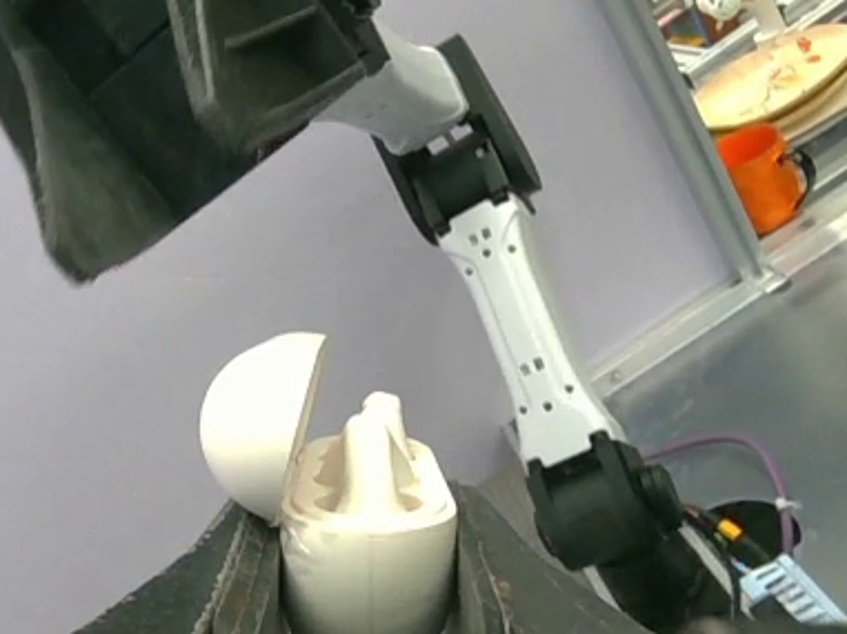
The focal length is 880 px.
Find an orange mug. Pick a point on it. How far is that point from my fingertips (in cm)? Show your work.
Where the fingertips would meet: pixel (367, 501), depth: about 14.9 cm
Orange mug: pixel (772, 176), depth: about 86.3 cm
Ahead = object depth - fingertip depth = 86.3 - 14.9 = 71.4 cm
Right of the fingertips: about 38.7 cm
Down from the fingertips: about -23.4 cm
Straight-line distance = sqrt(ahead^2 + right^2 + down^2) = sqrt(71.4^2 + 38.7^2 + (-23.4)^2) = 84.5 cm
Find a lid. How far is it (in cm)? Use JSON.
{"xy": [258, 401], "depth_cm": 11.8}
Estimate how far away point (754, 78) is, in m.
1.044
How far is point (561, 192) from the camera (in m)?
0.801
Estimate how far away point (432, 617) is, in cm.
11.6
